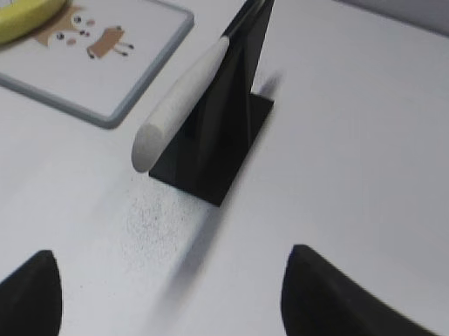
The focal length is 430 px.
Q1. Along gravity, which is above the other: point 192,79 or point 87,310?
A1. point 192,79

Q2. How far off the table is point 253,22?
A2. approximately 125 mm

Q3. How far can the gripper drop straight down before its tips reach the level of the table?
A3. approximately 227 mm

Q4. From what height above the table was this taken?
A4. approximately 342 mm

